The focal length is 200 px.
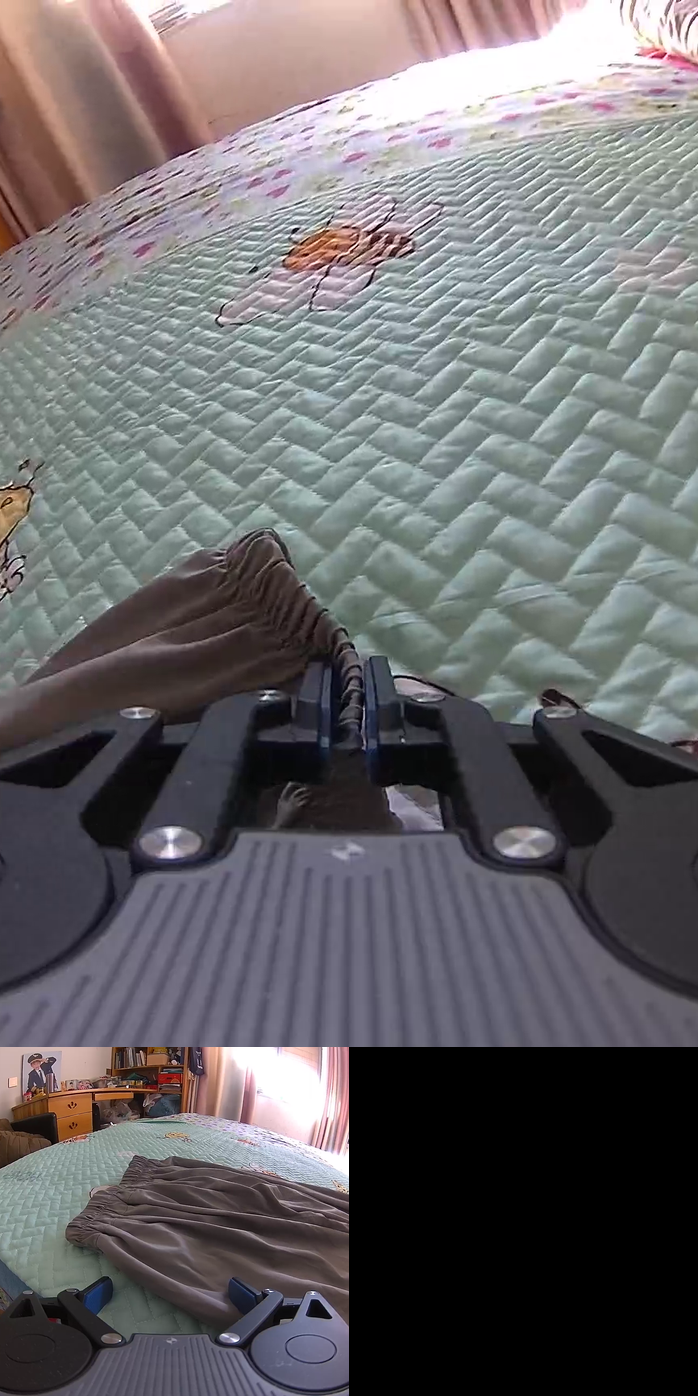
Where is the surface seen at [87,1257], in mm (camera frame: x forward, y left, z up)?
(170, 80, -33)

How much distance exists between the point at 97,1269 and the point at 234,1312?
0.12 metres

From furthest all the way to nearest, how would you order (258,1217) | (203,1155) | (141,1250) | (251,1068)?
(251,1068) → (203,1155) → (258,1217) → (141,1250)

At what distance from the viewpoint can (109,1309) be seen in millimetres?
133

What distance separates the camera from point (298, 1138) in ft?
6.51

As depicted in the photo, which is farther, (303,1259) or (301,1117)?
(301,1117)

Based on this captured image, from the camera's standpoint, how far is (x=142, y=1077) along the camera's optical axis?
1.88 m

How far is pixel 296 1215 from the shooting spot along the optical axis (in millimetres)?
221

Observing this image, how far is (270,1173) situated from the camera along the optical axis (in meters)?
0.43

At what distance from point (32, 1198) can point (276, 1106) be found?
2.60 meters

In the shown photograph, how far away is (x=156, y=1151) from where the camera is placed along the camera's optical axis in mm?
459

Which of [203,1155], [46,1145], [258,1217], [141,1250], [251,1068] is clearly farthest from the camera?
[251,1068]

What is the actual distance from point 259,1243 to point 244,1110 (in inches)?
93.31

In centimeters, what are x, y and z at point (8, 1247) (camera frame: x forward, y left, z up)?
(16.1, 18.1, -2.5)

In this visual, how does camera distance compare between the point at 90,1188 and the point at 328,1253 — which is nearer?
the point at 328,1253

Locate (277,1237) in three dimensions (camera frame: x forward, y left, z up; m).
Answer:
(0.199, -0.113, -0.016)

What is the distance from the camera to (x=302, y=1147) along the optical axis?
3.388ft

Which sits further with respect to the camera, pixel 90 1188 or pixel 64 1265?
pixel 90 1188

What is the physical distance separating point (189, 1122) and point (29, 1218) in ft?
3.47

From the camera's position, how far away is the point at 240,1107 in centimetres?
195.4

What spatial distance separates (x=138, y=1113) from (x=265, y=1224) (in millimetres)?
2261

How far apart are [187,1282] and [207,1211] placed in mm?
85

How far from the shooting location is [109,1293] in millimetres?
137
